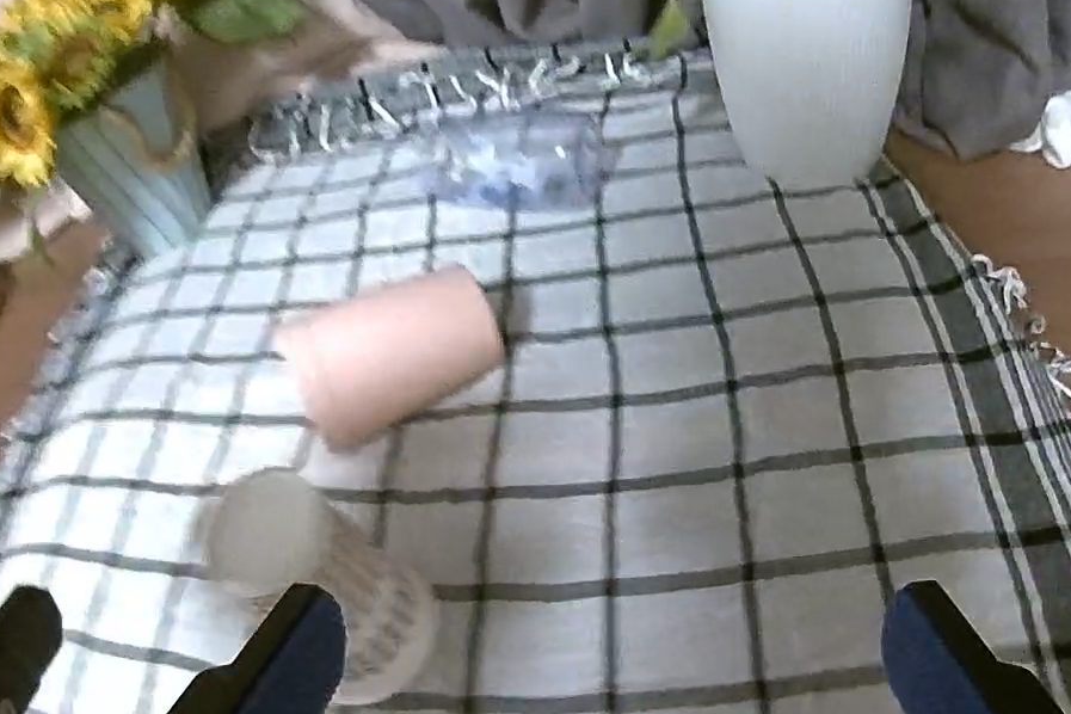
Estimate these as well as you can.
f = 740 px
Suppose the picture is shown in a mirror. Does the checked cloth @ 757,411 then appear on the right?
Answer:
no
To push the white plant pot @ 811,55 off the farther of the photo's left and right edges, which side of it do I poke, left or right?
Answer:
right
